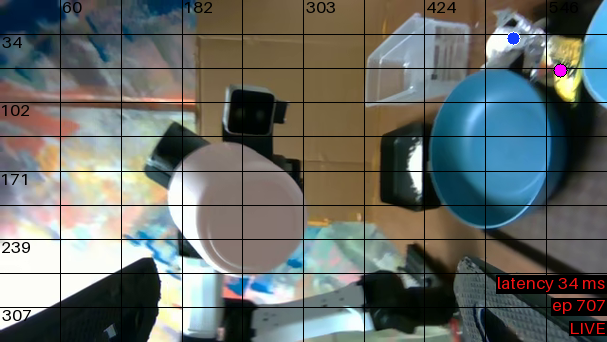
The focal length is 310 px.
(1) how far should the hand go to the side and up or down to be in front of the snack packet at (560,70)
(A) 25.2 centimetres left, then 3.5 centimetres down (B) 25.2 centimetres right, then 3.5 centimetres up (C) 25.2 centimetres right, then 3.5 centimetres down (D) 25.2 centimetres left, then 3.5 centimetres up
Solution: B
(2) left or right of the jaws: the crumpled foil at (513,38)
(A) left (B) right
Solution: B
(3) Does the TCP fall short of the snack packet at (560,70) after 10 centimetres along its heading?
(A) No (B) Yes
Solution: B
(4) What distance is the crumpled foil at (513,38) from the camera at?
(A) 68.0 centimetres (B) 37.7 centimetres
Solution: B
